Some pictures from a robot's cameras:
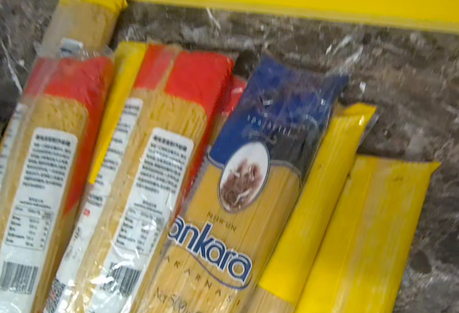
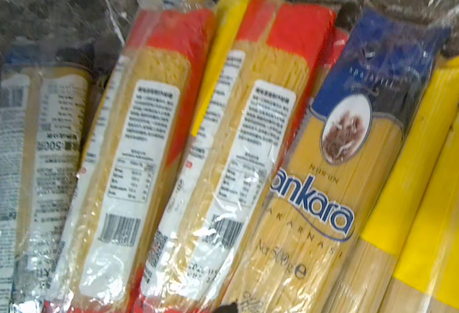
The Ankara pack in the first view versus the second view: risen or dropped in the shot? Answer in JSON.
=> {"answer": "dropped"}
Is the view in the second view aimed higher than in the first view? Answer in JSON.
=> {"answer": "no"}
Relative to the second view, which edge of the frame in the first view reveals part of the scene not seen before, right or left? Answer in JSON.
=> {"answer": "right"}
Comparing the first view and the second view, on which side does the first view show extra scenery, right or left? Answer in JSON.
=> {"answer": "right"}
